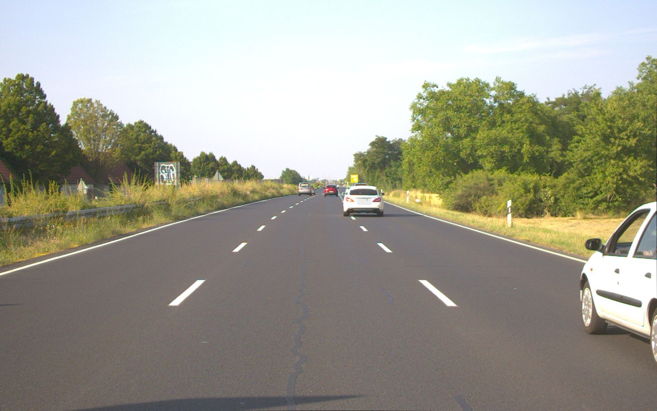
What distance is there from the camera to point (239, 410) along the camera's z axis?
794 centimetres

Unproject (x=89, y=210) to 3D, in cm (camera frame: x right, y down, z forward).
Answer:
(-738, 27, 3652)

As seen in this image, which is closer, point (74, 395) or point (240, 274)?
point (74, 395)

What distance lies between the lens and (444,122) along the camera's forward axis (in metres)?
78.5

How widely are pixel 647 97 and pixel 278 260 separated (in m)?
49.4

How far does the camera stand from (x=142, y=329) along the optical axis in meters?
12.5

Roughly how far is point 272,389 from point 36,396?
1737 mm

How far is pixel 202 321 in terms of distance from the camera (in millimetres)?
13236

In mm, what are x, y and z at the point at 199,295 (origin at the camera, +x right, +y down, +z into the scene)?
(-1761, 1296, 16285)

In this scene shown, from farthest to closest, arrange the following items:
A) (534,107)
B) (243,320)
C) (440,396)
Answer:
1. (534,107)
2. (243,320)
3. (440,396)

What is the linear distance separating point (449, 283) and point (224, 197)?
5387cm

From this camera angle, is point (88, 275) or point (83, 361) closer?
point (83, 361)

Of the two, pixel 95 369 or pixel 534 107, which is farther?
pixel 534 107

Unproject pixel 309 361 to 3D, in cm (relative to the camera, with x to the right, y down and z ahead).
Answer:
(-15, 139, 1028)

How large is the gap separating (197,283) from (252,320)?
513 centimetres

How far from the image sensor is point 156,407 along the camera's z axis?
8.23 m

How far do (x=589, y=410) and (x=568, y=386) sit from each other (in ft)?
2.84

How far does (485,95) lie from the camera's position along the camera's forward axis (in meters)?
78.7

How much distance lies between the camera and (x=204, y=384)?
910 cm

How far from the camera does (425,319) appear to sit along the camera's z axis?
13.6m

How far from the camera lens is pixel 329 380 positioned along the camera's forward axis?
920 cm

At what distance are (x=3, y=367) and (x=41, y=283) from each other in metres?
8.19

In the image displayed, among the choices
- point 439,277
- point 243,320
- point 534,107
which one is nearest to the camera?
point 243,320
